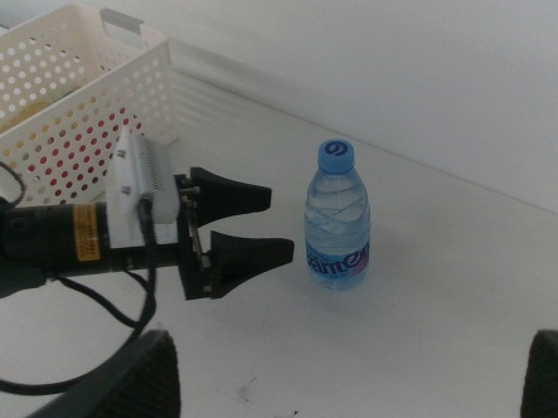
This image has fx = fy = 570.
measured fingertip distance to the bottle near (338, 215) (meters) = 0.40
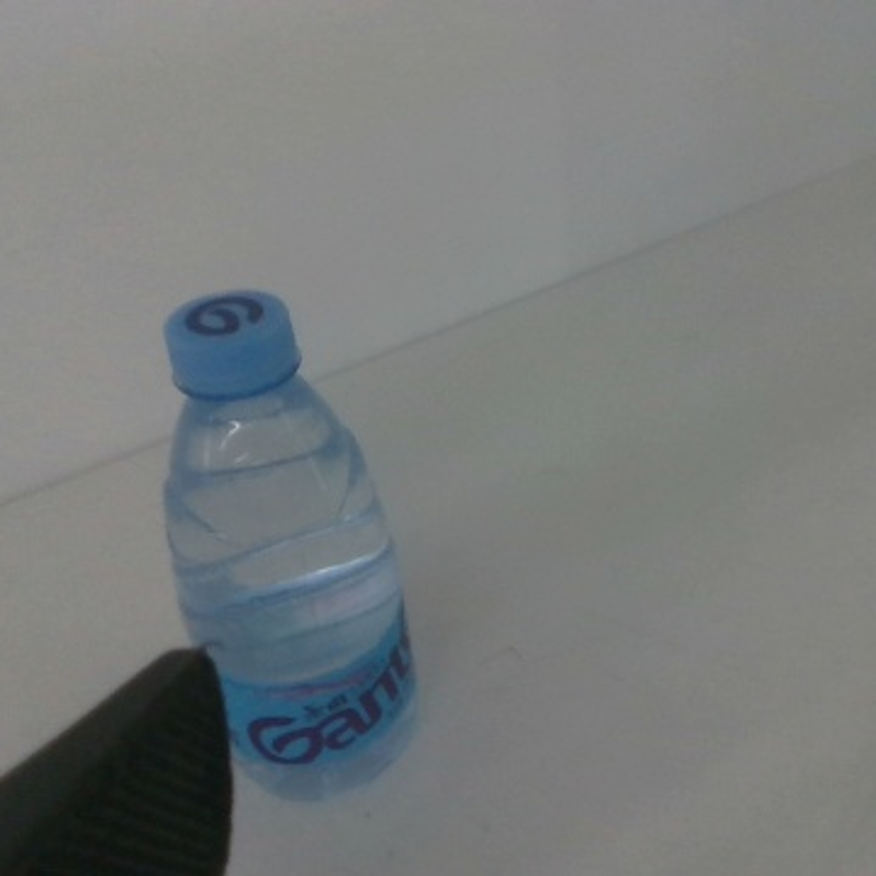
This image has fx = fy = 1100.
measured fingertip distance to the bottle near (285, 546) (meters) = 0.18
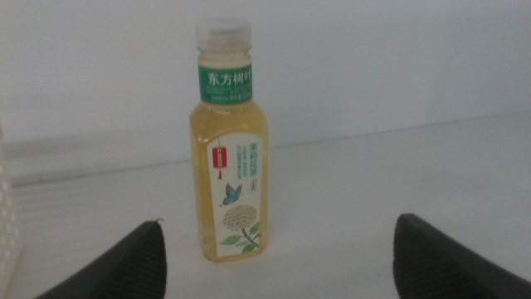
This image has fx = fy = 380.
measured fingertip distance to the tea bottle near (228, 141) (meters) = 0.17
